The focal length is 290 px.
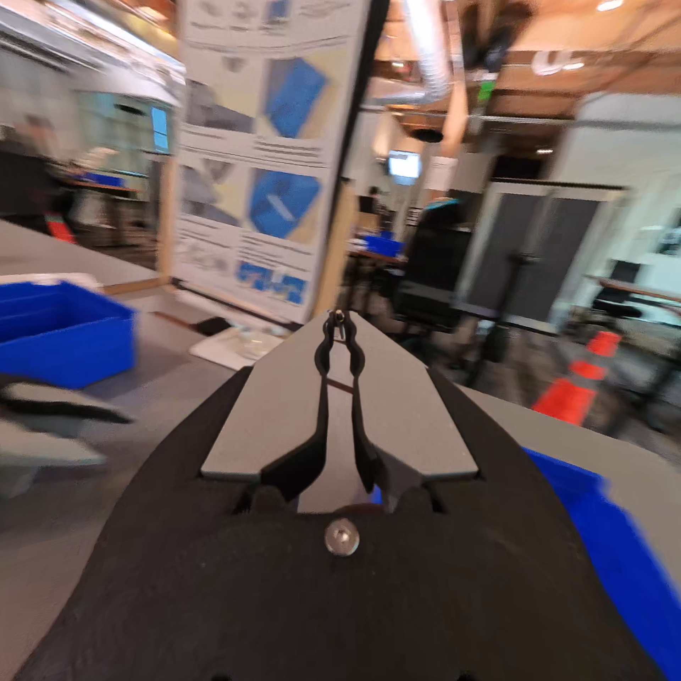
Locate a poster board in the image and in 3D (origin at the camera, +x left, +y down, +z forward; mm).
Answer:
(258, 154), at (114, -256, 394)

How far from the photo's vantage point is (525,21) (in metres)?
3.228

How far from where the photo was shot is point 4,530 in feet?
0.820

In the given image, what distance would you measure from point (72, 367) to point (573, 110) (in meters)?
7.051

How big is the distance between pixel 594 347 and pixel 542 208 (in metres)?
1.187

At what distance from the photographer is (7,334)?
460mm

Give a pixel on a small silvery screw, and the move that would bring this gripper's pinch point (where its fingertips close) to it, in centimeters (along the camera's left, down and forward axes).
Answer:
(341, 327), offset (-0.1, 0.8, -1.7)

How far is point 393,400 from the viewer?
0.083m

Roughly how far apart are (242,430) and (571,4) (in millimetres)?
5407

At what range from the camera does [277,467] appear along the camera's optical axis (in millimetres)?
65

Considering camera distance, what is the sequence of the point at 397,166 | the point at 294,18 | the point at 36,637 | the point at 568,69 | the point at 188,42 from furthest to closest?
1. the point at 568,69
2. the point at 397,166
3. the point at 188,42
4. the point at 294,18
5. the point at 36,637

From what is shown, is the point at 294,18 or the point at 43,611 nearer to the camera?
the point at 43,611

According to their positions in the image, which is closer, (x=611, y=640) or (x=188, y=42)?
(x=611, y=640)

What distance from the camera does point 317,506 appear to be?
31.7 centimetres

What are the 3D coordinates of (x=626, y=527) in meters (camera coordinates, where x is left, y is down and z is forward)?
(-0.244, 0.159, 0.244)

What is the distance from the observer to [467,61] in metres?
3.507

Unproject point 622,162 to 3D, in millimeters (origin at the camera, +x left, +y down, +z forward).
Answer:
(-4438, -2807, 4500)

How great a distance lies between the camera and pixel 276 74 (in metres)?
0.361

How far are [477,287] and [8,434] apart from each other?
2.652ft
